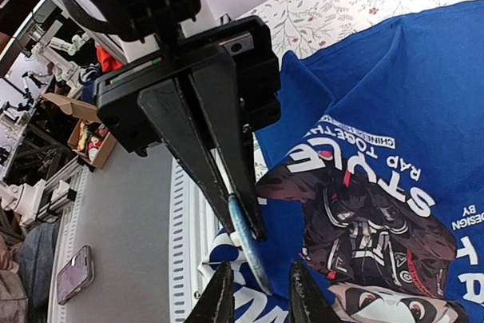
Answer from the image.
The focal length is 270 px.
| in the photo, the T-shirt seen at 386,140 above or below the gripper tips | above |
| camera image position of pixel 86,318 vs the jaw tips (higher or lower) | lower |
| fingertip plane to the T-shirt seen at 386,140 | 16.7 cm |
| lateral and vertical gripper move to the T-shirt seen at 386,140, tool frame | 13.1 cm to the right and 3.1 cm down |
